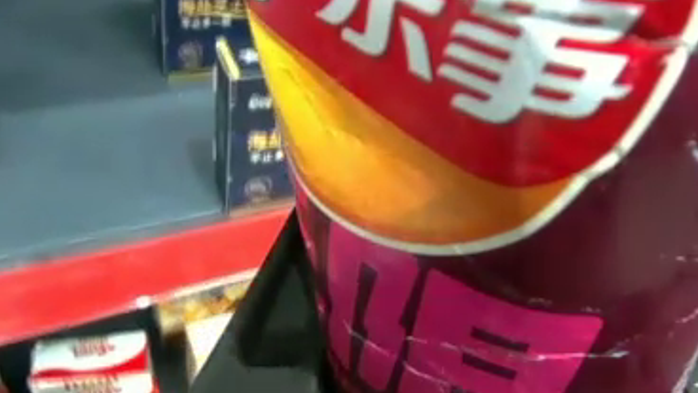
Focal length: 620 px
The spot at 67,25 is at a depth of 50.7 cm.
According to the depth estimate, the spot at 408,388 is 7.4 cm from the camera.
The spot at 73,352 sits 60.9 cm from the camera.
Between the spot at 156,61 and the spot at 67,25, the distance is 7.6 cm.
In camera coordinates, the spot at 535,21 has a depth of 4.3 cm.
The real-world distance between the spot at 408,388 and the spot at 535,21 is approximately 4.7 cm.
